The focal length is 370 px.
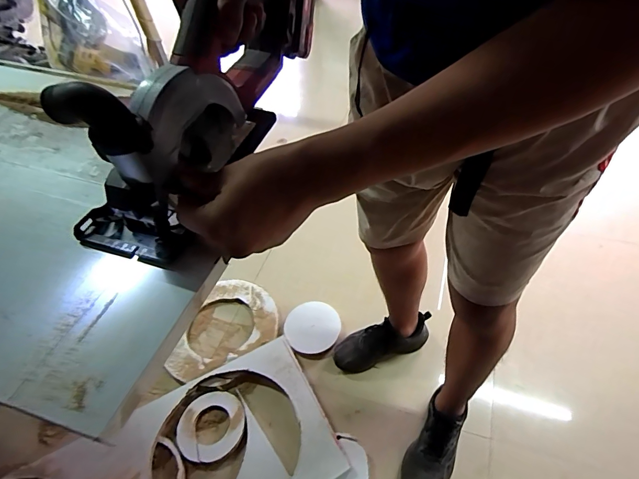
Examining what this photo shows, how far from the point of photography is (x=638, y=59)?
0.201 meters

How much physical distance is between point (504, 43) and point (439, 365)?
2.992ft

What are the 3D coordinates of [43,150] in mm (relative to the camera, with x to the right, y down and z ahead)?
(-314, -102, 456)

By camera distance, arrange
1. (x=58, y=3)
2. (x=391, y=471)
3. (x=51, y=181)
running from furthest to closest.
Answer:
(x=58, y=3) > (x=391, y=471) > (x=51, y=181)

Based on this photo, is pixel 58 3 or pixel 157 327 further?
pixel 58 3

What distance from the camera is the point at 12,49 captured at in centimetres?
192.6

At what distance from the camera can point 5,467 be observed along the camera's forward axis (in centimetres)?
94.5

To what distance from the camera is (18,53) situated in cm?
195.2

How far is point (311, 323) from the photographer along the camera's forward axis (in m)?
1.091

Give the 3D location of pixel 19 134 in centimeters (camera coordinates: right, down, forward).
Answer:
(-35.1, -12.5, 47.3)

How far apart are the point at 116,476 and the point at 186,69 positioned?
92.6 centimetres

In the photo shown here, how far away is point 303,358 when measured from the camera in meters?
1.037

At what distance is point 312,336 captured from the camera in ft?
3.511

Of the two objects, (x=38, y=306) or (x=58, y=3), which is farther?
(x=58, y=3)

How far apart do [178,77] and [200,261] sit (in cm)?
16.0

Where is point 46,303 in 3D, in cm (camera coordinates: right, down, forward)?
(-21.6, 5.1, 31.8)

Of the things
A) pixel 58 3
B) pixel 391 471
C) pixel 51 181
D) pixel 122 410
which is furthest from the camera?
pixel 58 3

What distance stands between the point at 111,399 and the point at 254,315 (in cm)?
88.1

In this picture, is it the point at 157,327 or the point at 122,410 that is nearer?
the point at 122,410

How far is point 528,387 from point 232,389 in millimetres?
793

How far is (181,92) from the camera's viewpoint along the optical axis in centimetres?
33.4

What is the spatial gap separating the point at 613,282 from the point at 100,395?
4.745 ft

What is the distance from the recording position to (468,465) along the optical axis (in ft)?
2.749
